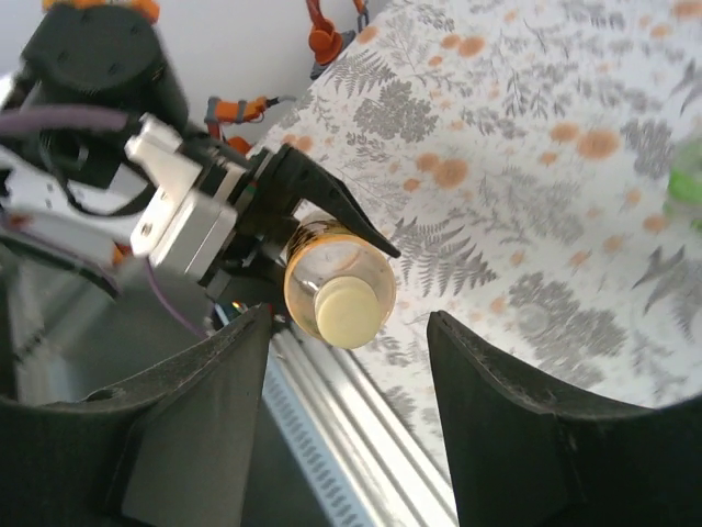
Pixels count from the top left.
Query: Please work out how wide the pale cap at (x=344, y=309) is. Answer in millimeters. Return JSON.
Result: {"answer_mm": 29}
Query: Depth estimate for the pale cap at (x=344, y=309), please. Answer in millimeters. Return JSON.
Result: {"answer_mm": 193}
